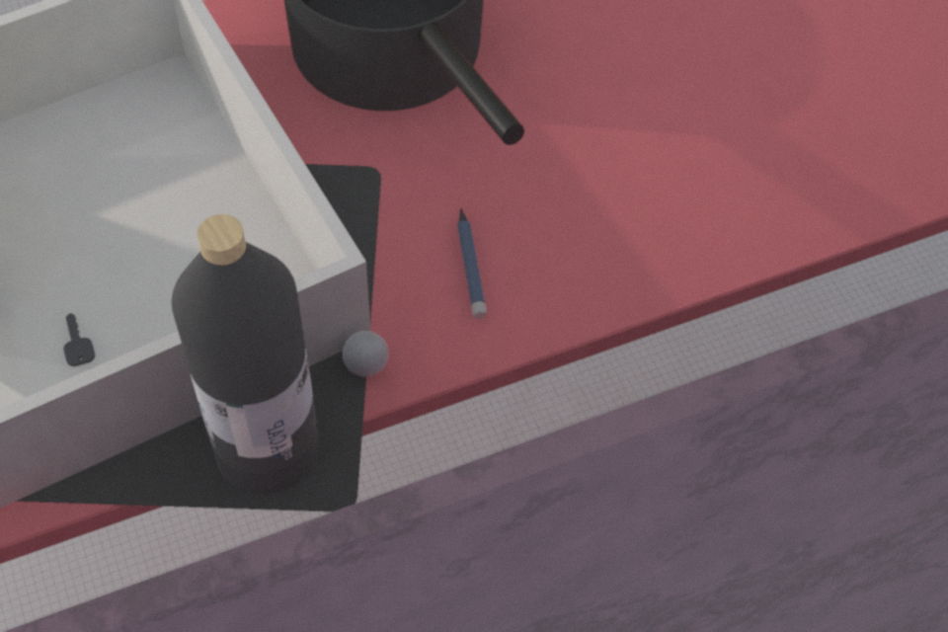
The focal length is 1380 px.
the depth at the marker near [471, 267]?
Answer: 125.8 centimeters
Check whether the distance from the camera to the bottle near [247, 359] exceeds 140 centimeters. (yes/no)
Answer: No
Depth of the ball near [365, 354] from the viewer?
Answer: 117.8 centimeters
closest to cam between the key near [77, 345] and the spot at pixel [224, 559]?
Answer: The spot at pixel [224, 559]
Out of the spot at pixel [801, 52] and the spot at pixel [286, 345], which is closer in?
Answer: The spot at pixel [286, 345]
